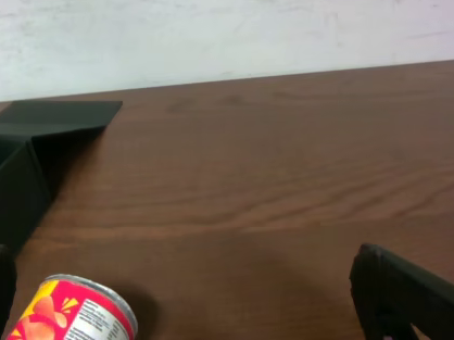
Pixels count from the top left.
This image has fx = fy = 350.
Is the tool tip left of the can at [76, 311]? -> No.
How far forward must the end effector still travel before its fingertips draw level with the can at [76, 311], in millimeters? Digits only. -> 63
